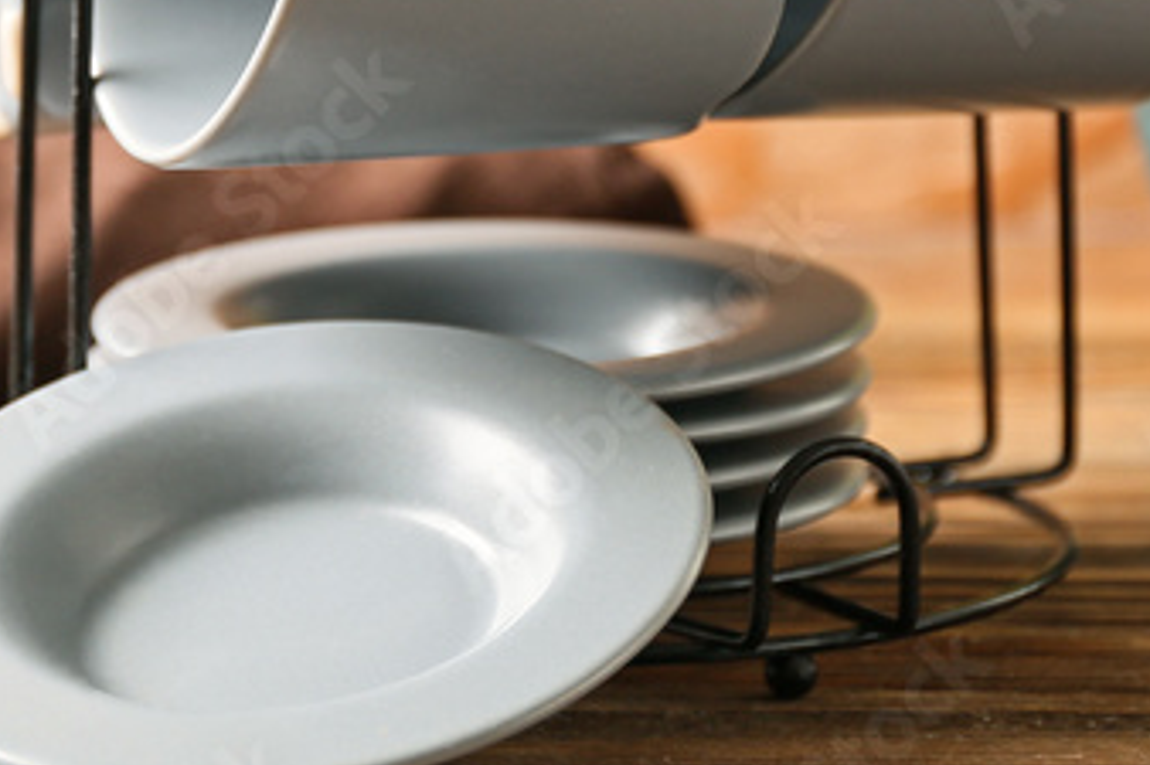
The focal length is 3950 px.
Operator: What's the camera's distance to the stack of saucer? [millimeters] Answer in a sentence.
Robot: It's 702 millimeters away.
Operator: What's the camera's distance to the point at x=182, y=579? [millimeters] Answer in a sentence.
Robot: It's 606 millimeters away.
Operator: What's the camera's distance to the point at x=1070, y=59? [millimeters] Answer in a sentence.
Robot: It's 627 millimeters away.
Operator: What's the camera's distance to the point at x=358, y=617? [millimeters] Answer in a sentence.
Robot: It's 596 millimeters away.
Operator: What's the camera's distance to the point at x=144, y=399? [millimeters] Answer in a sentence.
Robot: It's 621 millimeters away.
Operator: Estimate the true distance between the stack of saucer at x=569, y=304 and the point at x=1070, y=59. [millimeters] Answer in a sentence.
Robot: My estimate is 117 millimeters.
